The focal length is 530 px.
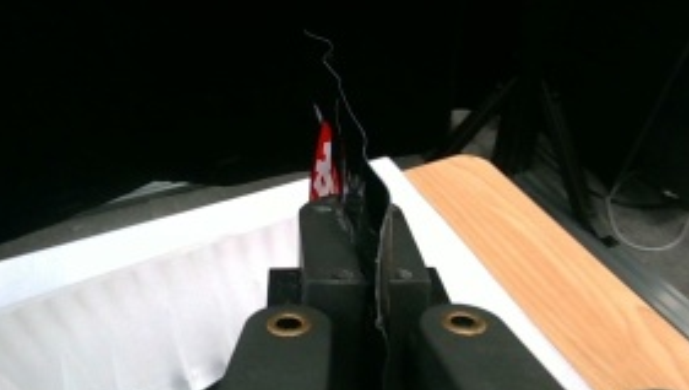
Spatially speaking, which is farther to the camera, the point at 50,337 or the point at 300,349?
the point at 50,337

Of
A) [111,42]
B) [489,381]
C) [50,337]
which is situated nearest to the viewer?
[489,381]

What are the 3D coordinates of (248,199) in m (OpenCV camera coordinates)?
(-0.082, 0.005, 0.451)

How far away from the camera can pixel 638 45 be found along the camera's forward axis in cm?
116.0

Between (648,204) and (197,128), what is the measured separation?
1.175 metres

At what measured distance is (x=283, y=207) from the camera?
442 millimetres

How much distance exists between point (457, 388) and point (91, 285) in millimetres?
239

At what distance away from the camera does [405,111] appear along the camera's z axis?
1.393m

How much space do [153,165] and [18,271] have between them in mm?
962

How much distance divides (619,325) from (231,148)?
111.5 centimetres

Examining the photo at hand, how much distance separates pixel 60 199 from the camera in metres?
1.267

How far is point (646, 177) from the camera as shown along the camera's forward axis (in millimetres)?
1359

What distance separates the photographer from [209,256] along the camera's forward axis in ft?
0.911

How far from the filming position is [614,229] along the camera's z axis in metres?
1.360

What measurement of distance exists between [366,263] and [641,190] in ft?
5.205

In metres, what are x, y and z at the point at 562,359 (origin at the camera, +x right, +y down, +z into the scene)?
(0.130, 0.099, 0.320)

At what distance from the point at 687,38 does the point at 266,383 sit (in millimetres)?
1251

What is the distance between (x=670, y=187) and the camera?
4.360ft

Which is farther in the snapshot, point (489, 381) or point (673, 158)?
point (673, 158)

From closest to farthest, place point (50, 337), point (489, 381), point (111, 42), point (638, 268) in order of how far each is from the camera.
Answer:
point (489, 381) → point (50, 337) → point (111, 42) → point (638, 268)

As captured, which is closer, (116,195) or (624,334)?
(624,334)

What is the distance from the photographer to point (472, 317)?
7.5 cm

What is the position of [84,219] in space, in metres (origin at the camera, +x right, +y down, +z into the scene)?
(-0.735, 0.069, 1.462)
